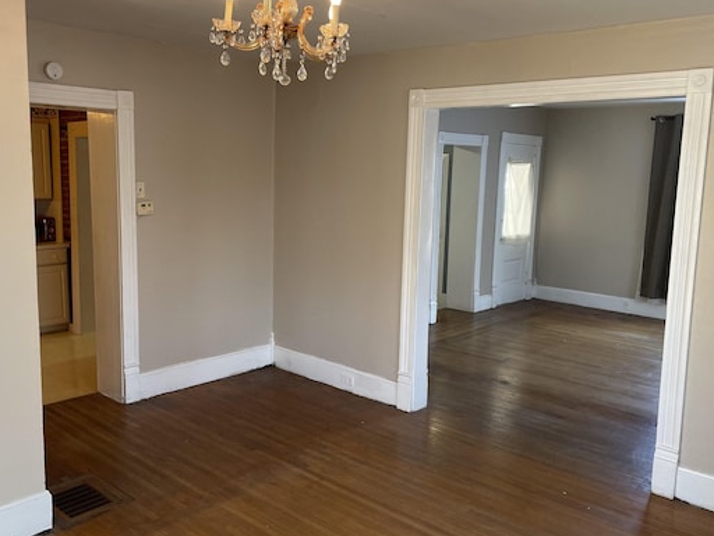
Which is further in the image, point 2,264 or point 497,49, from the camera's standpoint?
point 497,49

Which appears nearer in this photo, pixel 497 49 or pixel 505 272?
pixel 497 49

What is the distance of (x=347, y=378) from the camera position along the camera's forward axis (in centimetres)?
498

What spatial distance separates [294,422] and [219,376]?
3.49 ft

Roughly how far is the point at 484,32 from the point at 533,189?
5083 mm

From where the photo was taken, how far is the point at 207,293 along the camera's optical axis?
5011 millimetres

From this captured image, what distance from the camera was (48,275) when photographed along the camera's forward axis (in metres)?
6.30

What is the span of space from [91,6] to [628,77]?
287 cm

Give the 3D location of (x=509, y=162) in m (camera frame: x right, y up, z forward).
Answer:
(1.92, 1.32, 8.08)

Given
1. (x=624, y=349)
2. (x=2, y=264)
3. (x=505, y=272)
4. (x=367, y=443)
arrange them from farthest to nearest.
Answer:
(x=505, y=272), (x=624, y=349), (x=367, y=443), (x=2, y=264)

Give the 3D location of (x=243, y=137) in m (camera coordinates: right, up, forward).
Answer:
(-0.89, 1.02, 5.05)

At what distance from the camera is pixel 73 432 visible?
412 centimetres

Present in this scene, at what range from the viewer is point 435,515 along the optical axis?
3.25 meters

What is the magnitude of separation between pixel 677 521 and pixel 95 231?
4.06m

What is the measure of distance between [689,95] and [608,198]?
513cm

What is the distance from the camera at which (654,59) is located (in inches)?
132

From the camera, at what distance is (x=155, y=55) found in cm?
444

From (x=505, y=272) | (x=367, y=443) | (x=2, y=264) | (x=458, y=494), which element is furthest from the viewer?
(x=505, y=272)

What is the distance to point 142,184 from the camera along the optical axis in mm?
4485

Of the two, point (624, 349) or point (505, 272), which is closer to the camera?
point (624, 349)

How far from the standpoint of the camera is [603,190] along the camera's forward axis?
8.18 metres

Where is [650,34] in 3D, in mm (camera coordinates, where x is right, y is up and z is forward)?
(1523, 1212, 3339)

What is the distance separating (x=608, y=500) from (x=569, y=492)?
0.20m
